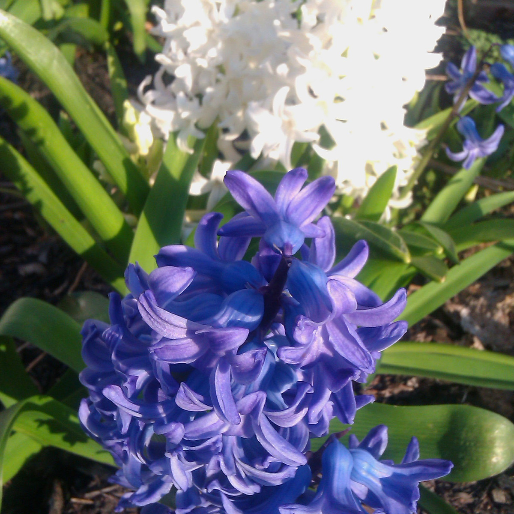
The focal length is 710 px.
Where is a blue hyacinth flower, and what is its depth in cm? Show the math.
Pixel: (278, 210)
Edge pixels: (218, 231), (326, 204)
Apparent span = √((326 − 218)² + (231 − 204)²) = 111 px
Physical span ≈ 3.1 cm
Distance = focal length × physical span / apparent span = 710 × 3.1 / 111 = 19.8 cm
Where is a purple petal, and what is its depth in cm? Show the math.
Pixel: (223, 393)
Edge pixels: (218, 360), (231, 424)
Apparent span = √((231 − 218)² + (424 − 360)²) = 65 px
Physical span ≈ 1.8 cm
Distance = focal length × physical span / apparent span = 710 × 1.8 / 65 = 19.7 cm
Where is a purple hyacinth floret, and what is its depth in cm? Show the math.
Pixel: (465, 79)
Edge pixels: (452, 62), (485, 104)
Apparent span = √((485 − 452)² + (104 − 62)²) = 53 px
Physical span ≈ 2.9 cm
Distance = focal length × physical span / apparent span = 710 × 2.9 / 53 = 38.8 cm
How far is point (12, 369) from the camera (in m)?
0.324
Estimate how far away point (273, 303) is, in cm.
20.9
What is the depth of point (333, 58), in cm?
30.6
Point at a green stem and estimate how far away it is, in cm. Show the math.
Pixel: (443, 129)
Edge pixels: (401, 197), (491, 45)
Apparent span = √((491 − 401)² + (197 − 45)²) = 177 px
Physical span ≈ 9.8 cm
Distance = focal length × physical span / apparent span = 710 × 9.8 / 177 = 39.3 cm
